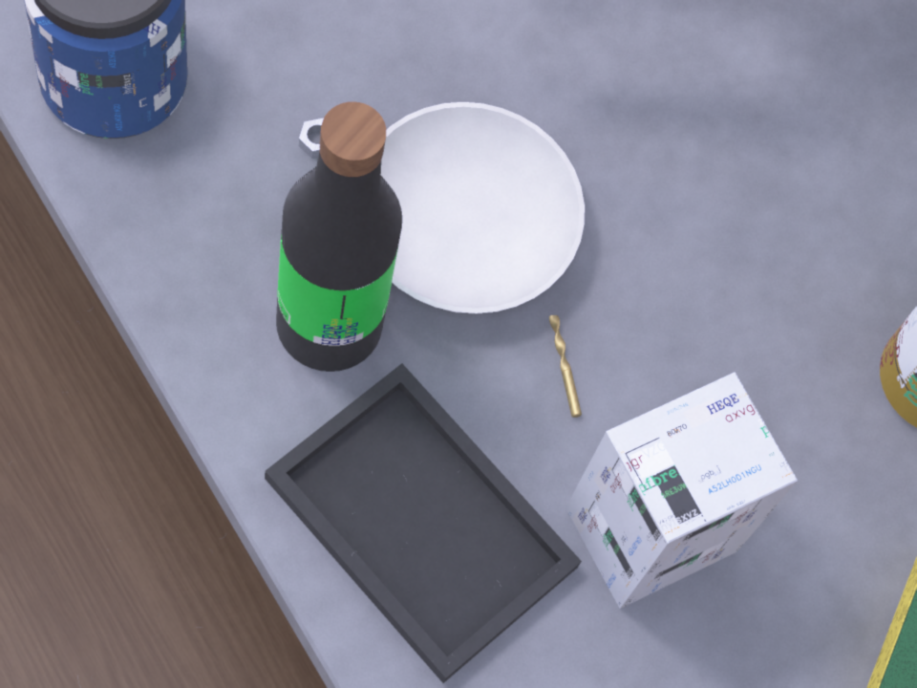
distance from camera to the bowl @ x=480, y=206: 1.170 meters.
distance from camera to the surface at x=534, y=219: 1.168 meters.
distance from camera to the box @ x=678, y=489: 0.986 meters.
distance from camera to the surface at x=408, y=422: 1.118 meters.
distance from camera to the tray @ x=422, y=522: 1.098 meters.
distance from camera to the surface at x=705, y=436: 0.998 meters.
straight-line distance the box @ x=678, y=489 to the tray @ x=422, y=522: 0.171 meters.
